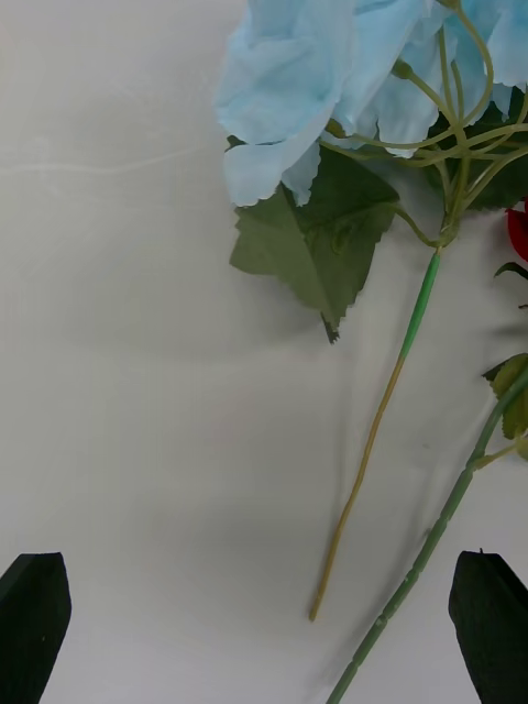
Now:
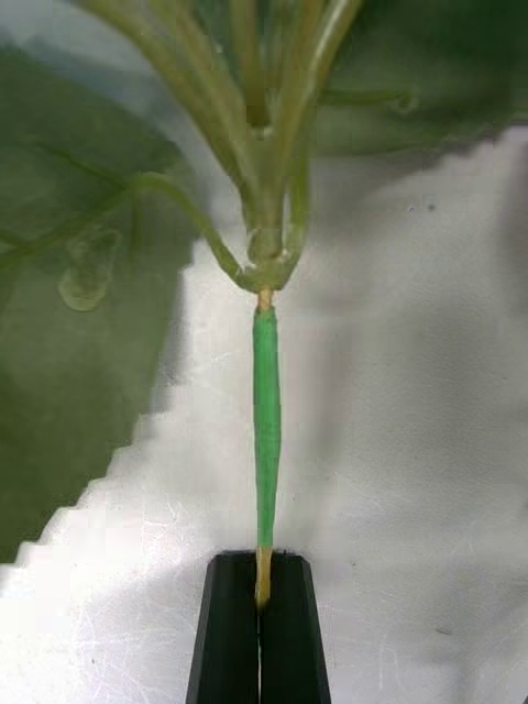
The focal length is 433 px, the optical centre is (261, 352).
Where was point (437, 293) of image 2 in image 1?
[454, 273]
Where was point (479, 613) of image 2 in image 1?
[443, 438]
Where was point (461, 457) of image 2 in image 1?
[450, 350]
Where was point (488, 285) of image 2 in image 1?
[473, 274]
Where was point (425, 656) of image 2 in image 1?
[414, 461]
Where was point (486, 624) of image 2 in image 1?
[445, 445]
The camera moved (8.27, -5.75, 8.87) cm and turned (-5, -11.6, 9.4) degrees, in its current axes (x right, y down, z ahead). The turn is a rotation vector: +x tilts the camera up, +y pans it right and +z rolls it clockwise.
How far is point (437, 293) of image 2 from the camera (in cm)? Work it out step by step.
Same point in image 1: (454, 273)
Lens distortion: small
Without the rotation = (454, 273) rotated by (5, 11.6, -9.4) degrees = (556, 178)
Disparity in x = 556 - 437 = 119 px
Pixels from centre = 556 - 261 = 295 px
Depth = (focal length * move right - pixels from centre * move ahead) / disparity = (433 * 8.27 - 295 * 8.87) / 119 = (3580.91 - 2616.65) / 119 = 964.26 / 119 = 8.1 cm
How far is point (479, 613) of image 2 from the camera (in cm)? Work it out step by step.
Same point in image 1: (443, 438)
Lens distortion: small
Without the rotation = (443, 438) rotated by (5, 11.6, -9.4) degrees = (565, 365)
Disparity in y = 365 - 613 = -248 px
Pixels from centre = 365 - 352 = 13 px
Depth = (focal length * move down - pixels from centre * move ahead) / disparity = (433 * (-5.75) - 13 * 8.87) / (-248) = (-2489.75 - 115.31) / (-248) = -2605.06 / (-248) = 10.5 cm
